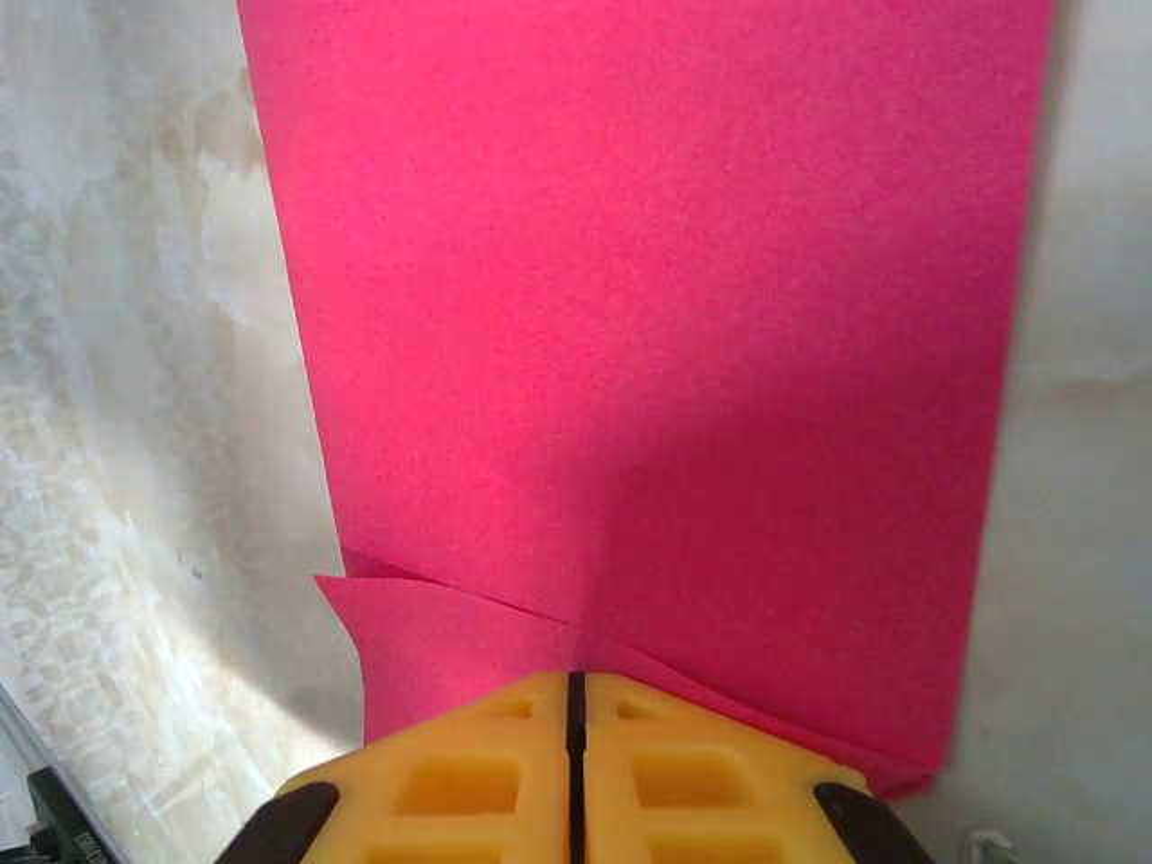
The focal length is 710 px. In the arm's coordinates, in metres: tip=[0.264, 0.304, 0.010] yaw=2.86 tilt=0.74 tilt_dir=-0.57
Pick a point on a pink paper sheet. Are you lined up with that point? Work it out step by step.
Pink paper sheet: at (654, 270)
Spot straight below the gripper: (590, 700)
Offset right in the picture ~ 0.009 m
Offset up in the picture ~ 0.056 m
Picture right, in the arm's axes = (cos(yaw), sin(yaw)) = (cos(2.86), sin(2.86)) = (-0.961, 0.278)
Picture up, in the arm's axes = (-sin(yaw), cos(yaw)) = (-0.278, -0.961)
Move = offset right * picture right + offset up * picture up = 0.009 * (-0.961, 0.278) + 0.056 * (-0.278, -0.961) = (-0.024, -0.051) m
Goal = tip + move = (0.264, 0.304) + (-0.024, -0.051) = (0.240, 0.253) m
Distance to move = sqrt((-0.024)**2 + (-0.051)**2) = 0.056 m
Lined up (within 0.02 m)? 0.056 >= 0.02, so no
